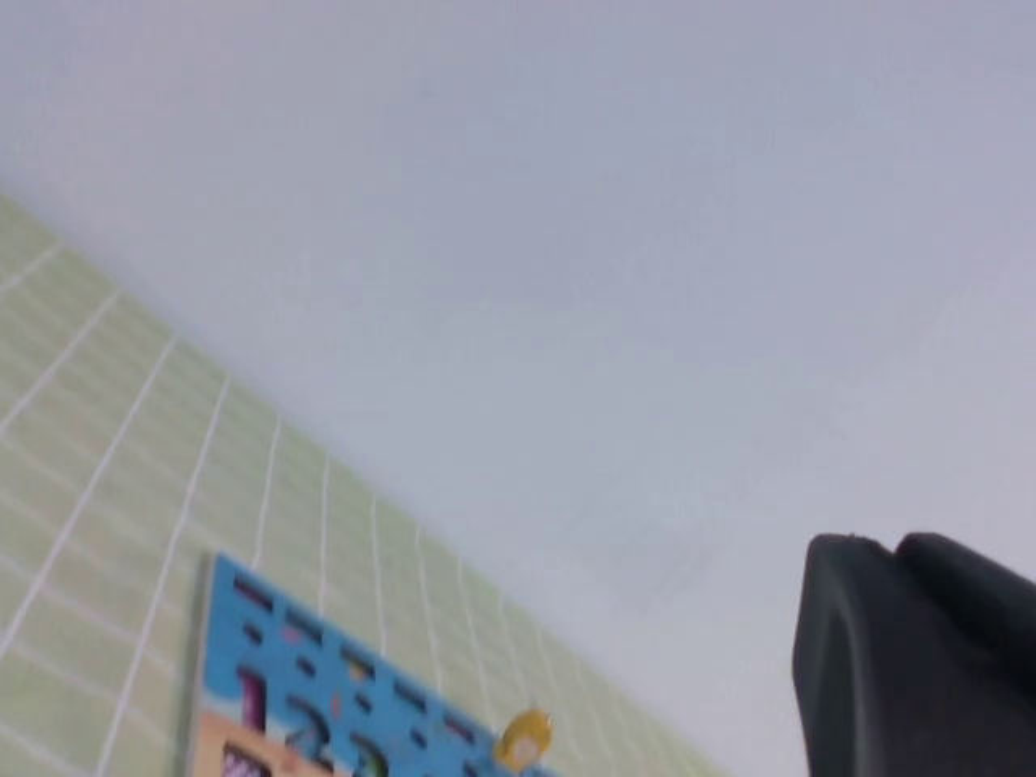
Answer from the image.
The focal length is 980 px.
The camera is 9 inches above the table.
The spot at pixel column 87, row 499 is 0 inches above the table.
